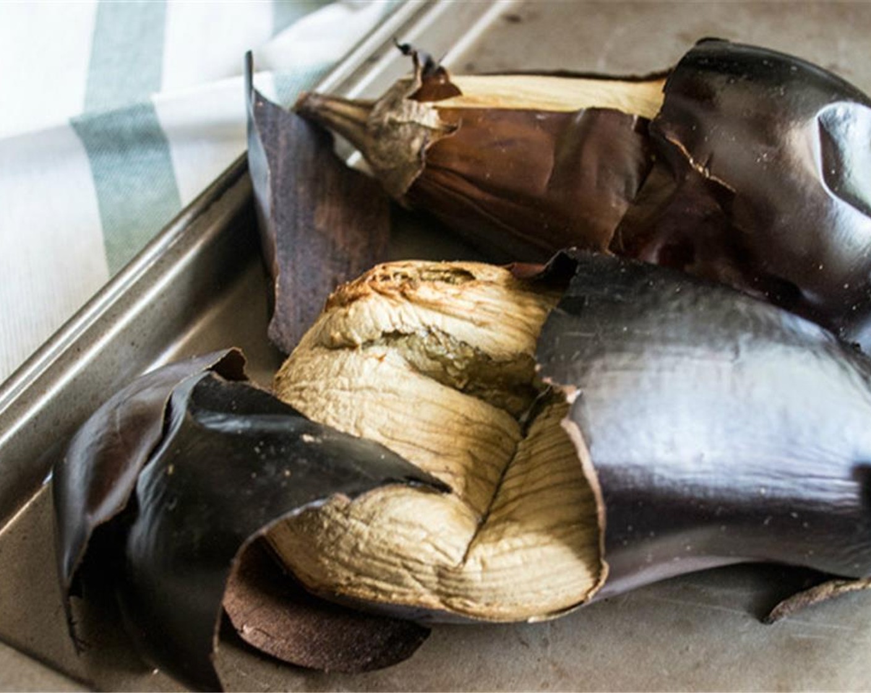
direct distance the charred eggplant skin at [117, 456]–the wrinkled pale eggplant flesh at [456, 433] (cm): 8
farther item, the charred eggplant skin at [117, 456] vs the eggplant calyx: eggplant calyx
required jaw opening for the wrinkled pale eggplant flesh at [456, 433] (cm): 9
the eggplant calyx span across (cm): 3
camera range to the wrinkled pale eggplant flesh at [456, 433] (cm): 43
